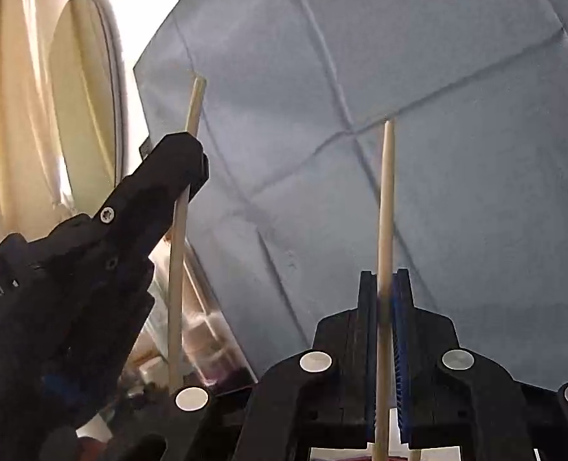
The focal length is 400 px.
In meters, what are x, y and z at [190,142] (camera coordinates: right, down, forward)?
(-0.033, -0.029, 0.133)

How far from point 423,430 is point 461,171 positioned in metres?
0.268

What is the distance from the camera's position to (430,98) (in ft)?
0.956

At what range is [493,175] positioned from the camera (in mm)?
273

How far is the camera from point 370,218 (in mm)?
368

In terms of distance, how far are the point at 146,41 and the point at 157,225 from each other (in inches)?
22.74

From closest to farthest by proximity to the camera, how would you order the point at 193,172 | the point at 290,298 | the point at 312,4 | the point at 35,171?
the point at 193,172
the point at 312,4
the point at 290,298
the point at 35,171

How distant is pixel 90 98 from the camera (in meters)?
0.771

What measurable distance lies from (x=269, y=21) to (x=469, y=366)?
405 mm

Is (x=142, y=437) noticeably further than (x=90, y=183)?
No

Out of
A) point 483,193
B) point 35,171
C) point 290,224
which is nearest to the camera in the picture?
point 483,193

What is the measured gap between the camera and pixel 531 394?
2.63 inches

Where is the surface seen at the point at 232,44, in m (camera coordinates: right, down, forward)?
(-0.070, -0.217, 0.437)

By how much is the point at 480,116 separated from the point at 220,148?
330 millimetres

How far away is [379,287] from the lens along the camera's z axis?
0.389 ft

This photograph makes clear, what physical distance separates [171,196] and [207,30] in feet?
1.369

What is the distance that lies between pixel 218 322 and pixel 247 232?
0.692ft

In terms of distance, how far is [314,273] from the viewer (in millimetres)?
448

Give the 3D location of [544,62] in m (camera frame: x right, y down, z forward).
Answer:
(0.180, -0.118, 0.218)

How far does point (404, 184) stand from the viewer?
1.089 feet

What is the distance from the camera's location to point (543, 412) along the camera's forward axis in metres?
0.062

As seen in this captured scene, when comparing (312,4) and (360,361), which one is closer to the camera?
(360,361)

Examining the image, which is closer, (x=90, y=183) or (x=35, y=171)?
(x=90, y=183)
